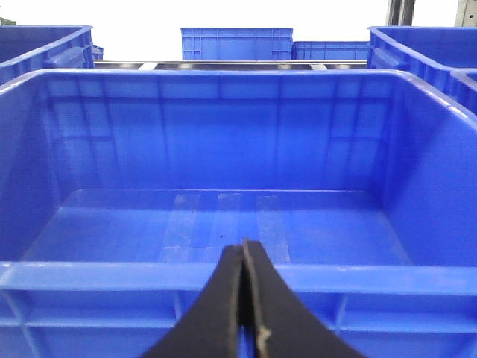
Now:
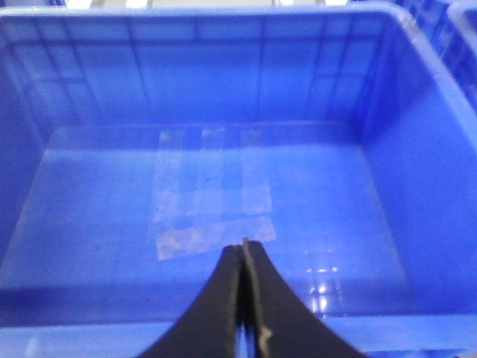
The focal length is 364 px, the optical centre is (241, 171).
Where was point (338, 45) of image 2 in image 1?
[351, 108]
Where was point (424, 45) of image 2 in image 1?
[433, 90]
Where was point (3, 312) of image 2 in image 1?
out of view
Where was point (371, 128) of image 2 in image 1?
[392, 188]
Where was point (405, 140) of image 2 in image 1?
[430, 182]
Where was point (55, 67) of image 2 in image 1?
[87, 124]
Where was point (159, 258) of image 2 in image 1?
hidden
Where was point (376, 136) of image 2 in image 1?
[399, 193]
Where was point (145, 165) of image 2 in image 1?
[158, 222]
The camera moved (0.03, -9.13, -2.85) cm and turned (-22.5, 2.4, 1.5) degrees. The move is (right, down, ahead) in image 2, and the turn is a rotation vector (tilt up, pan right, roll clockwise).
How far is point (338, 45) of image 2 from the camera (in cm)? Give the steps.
Same point in image 1: (351, 108)
Lens distortion: small
With the camera's turn undone = (351, 108) rotated by (22.5, -2.4, -1.5) degrees = (347, -61)
Shift in y = -61 - 45 = -106 px
Pixels from centre = -61 - 171 = -232 px
Depth = (focal length · move down - pixels from centre · move ahead) / shift = (364 · (-9.13) - (-232) · (-2.85)) / (-106) = (-3323.32 - 661.2) / (-106) = -3984.52 / (-106) = 37.6 cm
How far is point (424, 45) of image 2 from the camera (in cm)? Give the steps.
Same point in image 1: (433, 90)
Lens distortion: small
With the camera's turn undone = (433, 90) rotated by (22.5, -2.4, -1.5) degrees = (444, -86)
Shift in y = -86 - 45 = -131 px
Pixels from centre = -86 - 171 = -257 px
Depth = (focal length · move down - pixels from centre · move ahead) / shift = (364 · (-9.13) - (-257) · (-2.85)) / (-131) = (-3323.32 - 732.45) / (-131) = -4055.77 / (-131) = 31.0 cm
